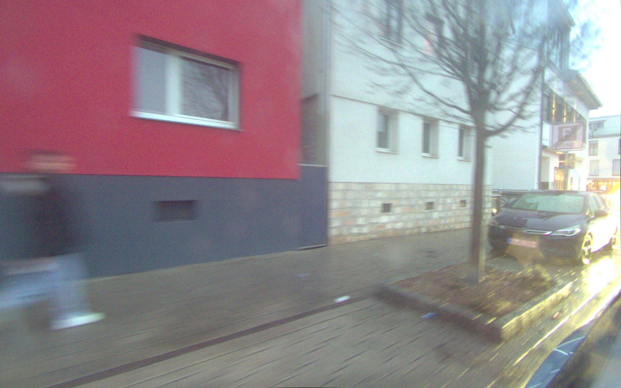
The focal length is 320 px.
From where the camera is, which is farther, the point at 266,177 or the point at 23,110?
the point at 266,177

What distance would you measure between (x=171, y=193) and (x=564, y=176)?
71.9 ft

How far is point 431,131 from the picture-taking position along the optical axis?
10.1 meters

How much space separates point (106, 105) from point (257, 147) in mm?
2513

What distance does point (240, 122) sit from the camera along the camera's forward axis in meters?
5.91

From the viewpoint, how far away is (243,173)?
5.95 meters

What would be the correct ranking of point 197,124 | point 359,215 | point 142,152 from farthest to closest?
1. point 359,215
2. point 197,124
3. point 142,152

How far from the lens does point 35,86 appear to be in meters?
4.05

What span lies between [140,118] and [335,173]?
167 inches

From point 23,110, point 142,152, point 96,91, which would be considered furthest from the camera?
point 142,152

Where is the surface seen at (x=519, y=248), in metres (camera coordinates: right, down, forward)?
(4.37, 1.15, 6.59)

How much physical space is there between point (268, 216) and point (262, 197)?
396mm

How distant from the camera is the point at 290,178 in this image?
667 centimetres

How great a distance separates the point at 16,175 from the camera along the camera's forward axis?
2.90 m

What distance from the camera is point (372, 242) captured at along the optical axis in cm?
791

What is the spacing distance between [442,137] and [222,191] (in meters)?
7.31

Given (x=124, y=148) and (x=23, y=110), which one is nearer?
(x=23, y=110)

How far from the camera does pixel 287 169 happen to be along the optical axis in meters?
6.57

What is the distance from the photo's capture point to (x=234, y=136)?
19.0 feet

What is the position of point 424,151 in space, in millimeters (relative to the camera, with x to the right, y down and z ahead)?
(3623, -1158, 9850)

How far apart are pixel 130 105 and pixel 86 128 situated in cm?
66

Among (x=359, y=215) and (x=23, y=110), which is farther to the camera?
(x=359, y=215)

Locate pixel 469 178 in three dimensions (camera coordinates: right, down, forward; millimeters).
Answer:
(5550, -377, 10944)
